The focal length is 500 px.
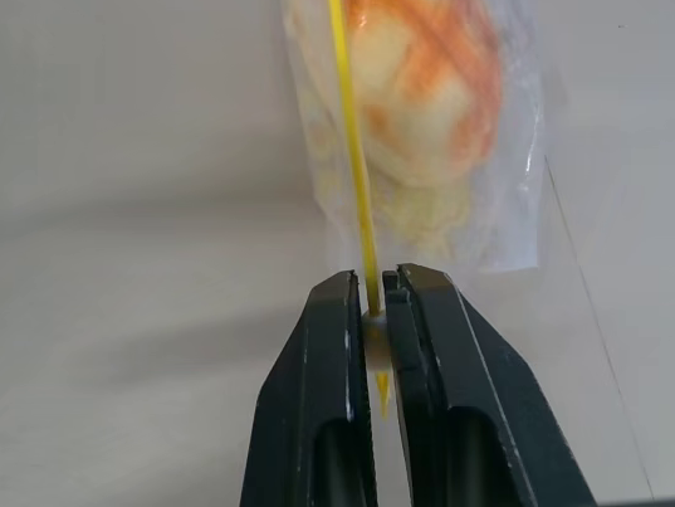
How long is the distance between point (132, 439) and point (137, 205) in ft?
0.21

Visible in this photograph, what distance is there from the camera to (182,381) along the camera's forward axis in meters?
0.14

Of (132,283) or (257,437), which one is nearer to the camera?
(257,437)

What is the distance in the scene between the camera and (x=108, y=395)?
0.13 metres

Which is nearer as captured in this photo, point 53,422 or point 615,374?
point 53,422

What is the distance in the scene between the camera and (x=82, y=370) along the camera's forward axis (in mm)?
132

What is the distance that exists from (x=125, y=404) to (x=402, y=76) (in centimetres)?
11.5

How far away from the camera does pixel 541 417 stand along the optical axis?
62mm

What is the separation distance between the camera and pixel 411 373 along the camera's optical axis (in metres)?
0.07

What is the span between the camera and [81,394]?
131 mm

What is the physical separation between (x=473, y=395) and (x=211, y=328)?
9.9cm

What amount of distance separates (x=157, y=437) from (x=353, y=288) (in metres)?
0.08

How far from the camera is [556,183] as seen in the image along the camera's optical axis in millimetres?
198

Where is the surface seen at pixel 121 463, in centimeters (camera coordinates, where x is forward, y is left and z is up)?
(13.1, 5.8, -5.6)

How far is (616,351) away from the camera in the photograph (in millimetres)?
200

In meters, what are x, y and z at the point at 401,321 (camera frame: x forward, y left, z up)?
(0.078, -0.010, -0.010)

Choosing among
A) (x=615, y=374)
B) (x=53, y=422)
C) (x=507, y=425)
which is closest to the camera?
(x=507, y=425)

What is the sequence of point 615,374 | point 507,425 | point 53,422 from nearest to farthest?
point 507,425, point 53,422, point 615,374

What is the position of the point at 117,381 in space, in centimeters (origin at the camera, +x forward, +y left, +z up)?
(13.5, 6.0, -3.5)

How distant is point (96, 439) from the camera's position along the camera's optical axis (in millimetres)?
130
